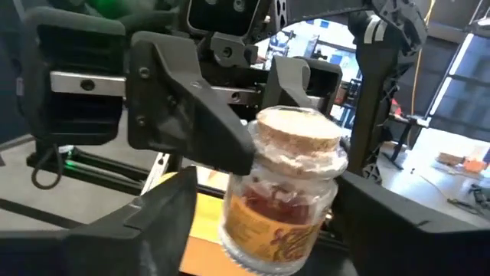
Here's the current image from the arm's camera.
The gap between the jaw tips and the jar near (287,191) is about 3 centimeters.
